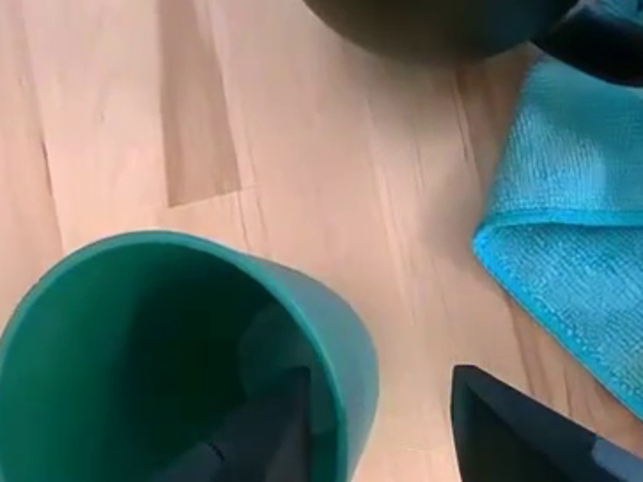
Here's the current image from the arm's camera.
**Question:** Which half of the photo would a careless crop have to discard to lose the black cup near x=454, y=16, left or right?
**Answer:** Right.

**Question:** Approaching the handle near x=638, y=57 to sweep it apart from the black cup near x=454, y=16: come at it from the right or left, in camera terms?
**Answer:** Left.

**Question:** If the image centre were the origin and the x-axis pointed right, would the handle near x=638, y=57's x value be positive or negative?
**Answer:** Positive.

